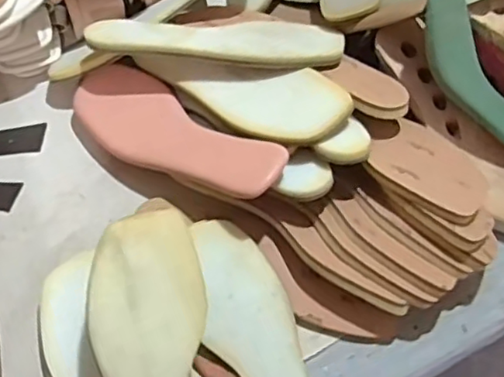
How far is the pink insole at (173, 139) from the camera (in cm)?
56.6
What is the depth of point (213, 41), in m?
0.562
